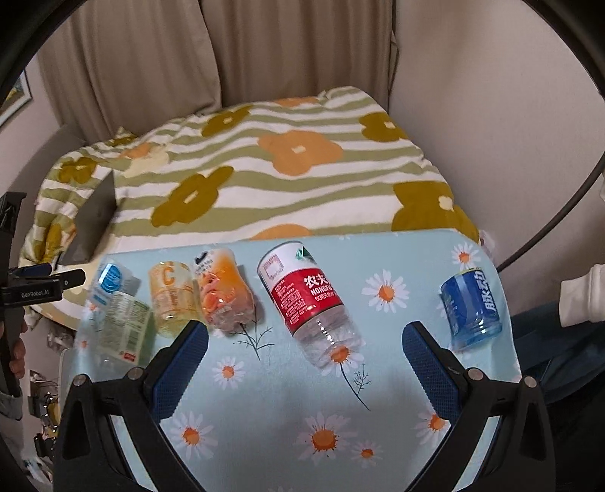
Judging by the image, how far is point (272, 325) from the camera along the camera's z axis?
0.870ft

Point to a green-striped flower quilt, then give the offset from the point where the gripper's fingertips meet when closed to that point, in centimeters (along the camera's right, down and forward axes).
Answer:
(265, 178), offset (-11.4, -27.5, 52.9)

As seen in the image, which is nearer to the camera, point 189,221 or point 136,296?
point 136,296

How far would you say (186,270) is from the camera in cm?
26.6

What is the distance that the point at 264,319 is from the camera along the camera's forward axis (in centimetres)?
27.0

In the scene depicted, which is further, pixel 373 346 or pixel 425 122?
pixel 425 122

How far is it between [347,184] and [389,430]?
557mm

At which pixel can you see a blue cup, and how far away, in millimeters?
(473, 309), 204 millimeters

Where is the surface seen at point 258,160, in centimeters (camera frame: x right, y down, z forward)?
(-14.2, -31.3, 68.9)

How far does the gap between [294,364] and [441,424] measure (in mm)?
196

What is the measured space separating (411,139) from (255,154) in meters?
0.810

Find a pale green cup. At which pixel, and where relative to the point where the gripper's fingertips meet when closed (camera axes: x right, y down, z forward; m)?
(123, 327), offset (-0.215, 0.046, 0.077)

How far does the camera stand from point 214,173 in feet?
2.261

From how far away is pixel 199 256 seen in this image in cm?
25.4

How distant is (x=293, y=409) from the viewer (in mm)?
212

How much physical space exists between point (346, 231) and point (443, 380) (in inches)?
16.48

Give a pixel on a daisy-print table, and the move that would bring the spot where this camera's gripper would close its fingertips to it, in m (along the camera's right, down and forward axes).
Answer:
(287, 416), offset (-0.017, 0.133, 0.078)

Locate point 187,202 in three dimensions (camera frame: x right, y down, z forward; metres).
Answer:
(-0.359, -0.175, 0.646)

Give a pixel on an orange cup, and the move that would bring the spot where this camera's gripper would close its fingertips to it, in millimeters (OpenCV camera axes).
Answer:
(225,290), offset (-81, -4, 100)

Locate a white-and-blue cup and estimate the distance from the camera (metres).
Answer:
(114, 282), 0.250 metres

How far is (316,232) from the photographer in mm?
476

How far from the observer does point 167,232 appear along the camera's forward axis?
58.6 centimetres
